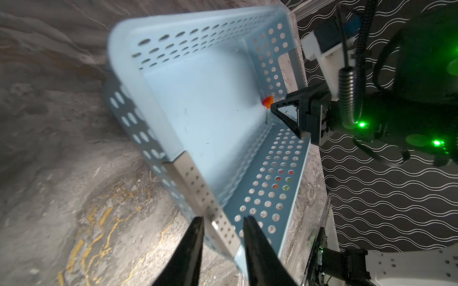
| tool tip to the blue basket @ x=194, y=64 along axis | 6.2 in |
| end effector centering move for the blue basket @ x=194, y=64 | left by 1.6 in, then up by 2.8 in |
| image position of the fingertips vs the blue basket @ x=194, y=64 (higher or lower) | lower |
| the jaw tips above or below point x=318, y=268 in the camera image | above |
